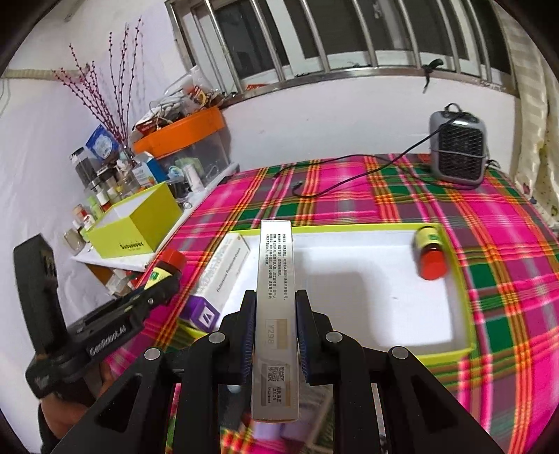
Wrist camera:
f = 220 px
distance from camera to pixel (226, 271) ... 25.6cm
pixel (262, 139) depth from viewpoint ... 65.5cm
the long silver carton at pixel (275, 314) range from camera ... 10.6cm
